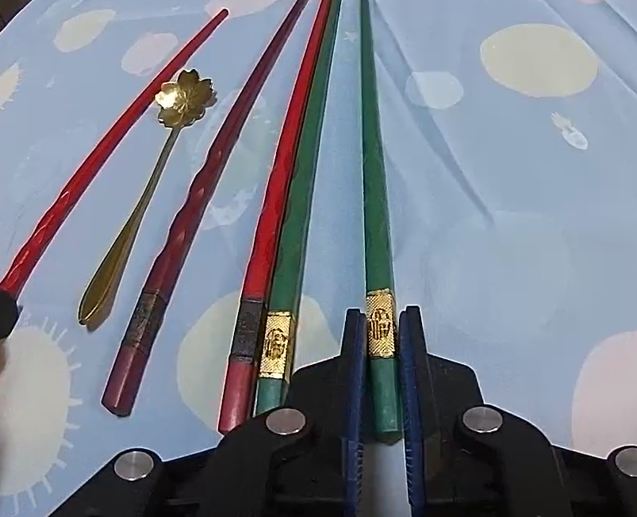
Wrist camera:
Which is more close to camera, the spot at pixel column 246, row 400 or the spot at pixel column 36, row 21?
The spot at pixel column 246, row 400.
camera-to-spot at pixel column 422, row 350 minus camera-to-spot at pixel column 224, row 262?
About -5.4 cm.
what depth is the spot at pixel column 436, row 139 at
About 16.4 cm.
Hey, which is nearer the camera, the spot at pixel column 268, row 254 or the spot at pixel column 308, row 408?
The spot at pixel column 308, row 408.
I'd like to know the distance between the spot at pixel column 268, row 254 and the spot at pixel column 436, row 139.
About 7.1 cm.
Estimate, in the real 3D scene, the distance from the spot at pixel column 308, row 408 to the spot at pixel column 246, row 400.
About 4.2 cm.
